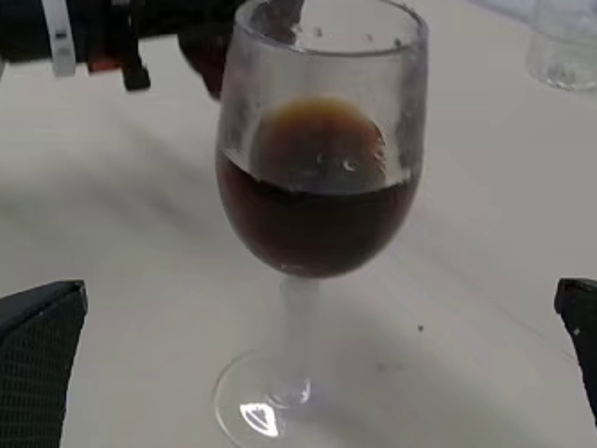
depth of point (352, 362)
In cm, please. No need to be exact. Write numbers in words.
Thirty-five centimetres
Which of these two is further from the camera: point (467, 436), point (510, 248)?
Point (510, 248)
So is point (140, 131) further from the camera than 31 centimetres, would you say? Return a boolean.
True
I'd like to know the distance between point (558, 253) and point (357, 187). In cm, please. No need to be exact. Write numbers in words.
Twenty-five centimetres
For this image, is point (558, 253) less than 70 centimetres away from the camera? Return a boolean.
True
